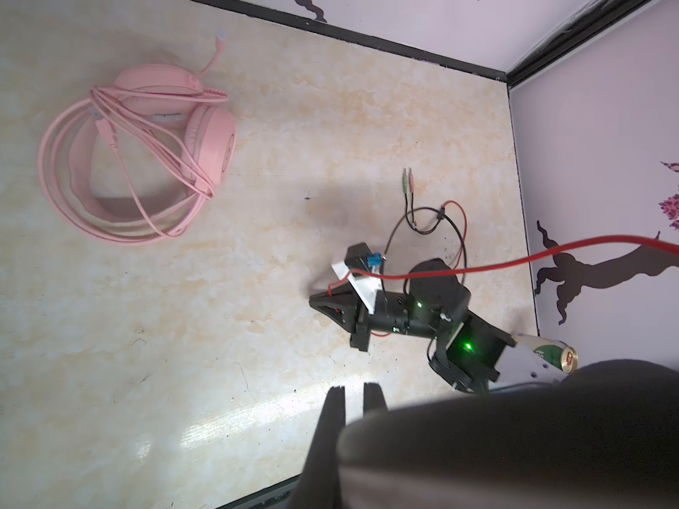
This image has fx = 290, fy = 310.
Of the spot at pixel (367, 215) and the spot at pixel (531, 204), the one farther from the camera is the spot at pixel (531, 204).
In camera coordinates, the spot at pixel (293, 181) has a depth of 484 millimetres.
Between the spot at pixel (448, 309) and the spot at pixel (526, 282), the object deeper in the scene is the spot at pixel (526, 282).
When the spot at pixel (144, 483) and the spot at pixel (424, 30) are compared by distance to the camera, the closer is the spot at pixel (144, 483).
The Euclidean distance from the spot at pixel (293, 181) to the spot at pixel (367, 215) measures 148 millimetres.
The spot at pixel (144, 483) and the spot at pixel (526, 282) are 810 millimetres apart.
